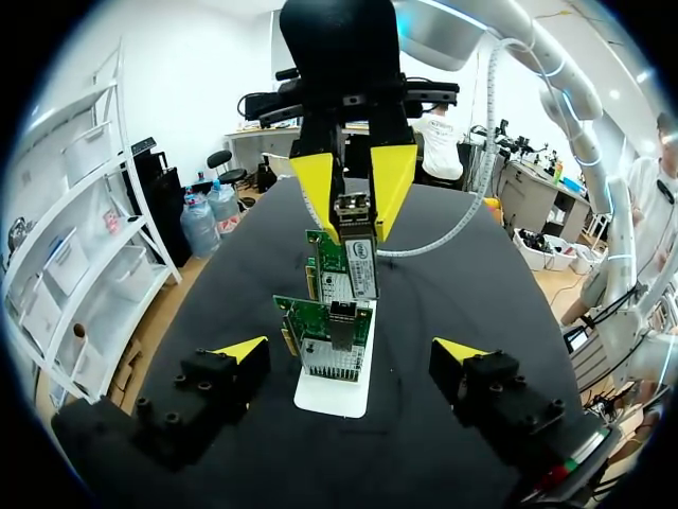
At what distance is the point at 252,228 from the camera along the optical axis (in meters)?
0.47

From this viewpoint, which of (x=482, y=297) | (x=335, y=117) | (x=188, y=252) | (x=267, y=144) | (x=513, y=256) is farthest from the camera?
(x=267, y=144)

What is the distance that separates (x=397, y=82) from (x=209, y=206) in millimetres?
1702

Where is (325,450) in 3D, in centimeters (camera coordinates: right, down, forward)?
(-2.5, 19.8, 16.8)

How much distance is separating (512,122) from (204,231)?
367.8 centimetres

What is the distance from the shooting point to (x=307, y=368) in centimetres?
19.3

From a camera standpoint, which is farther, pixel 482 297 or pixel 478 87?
pixel 478 87

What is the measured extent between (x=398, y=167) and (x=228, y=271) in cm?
37.0

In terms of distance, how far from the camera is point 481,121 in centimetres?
209.3

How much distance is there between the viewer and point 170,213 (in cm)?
119.9

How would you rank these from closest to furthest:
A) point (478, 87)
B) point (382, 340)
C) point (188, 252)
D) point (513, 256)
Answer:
point (382, 340) < point (513, 256) < point (188, 252) < point (478, 87)

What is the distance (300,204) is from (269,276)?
0.867ft

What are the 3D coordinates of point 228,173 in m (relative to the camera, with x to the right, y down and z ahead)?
(-1.232, -0.875, 1.911)

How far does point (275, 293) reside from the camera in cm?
33.2

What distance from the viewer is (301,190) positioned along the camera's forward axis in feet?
2.06

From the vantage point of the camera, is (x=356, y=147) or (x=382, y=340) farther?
(x=356, y=147)

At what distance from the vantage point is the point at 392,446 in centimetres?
17.2

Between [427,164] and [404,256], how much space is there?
1787 millimetres

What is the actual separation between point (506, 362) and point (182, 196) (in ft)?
6.25

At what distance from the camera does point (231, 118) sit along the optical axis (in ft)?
6.79

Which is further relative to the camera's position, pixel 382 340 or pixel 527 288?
pixel 527 288

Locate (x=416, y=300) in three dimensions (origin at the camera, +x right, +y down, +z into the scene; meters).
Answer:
(0.104, 0.064, 0.330)

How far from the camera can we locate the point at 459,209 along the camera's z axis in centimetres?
57.8
